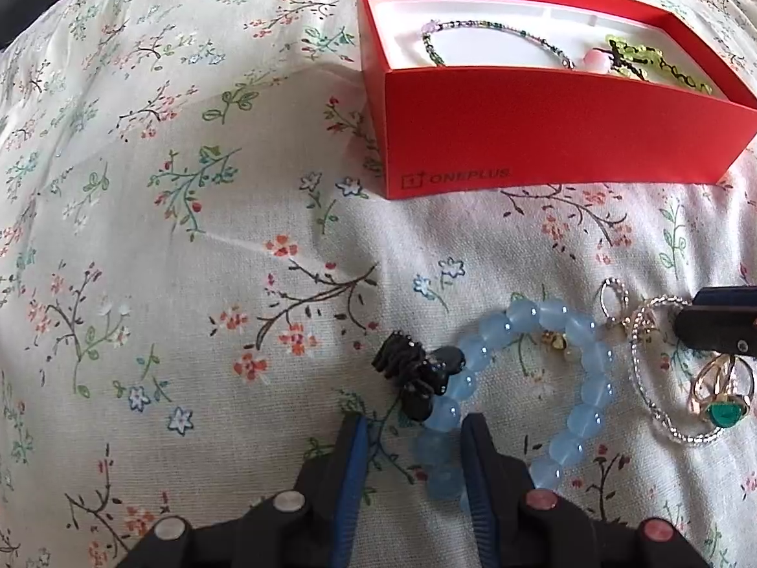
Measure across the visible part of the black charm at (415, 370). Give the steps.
Real size ≈ 2.3 cm
Endpoints: (380, 346), (445, 392)
Size in the image = √((445 - 380)² + (392 - 346)²) = 80 px
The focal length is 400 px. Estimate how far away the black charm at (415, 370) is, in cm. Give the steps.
Depth = focal length × real size / size in the image = 400 × 2.3 / 80 = 11.5 cm
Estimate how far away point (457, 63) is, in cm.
12.4
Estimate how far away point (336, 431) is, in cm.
11.5
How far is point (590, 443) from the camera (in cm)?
11.8
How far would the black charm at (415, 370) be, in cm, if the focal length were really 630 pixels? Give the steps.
Depth = focal length × real size / size in the image = 630 × 2.3 / 80 = 18.1 cm
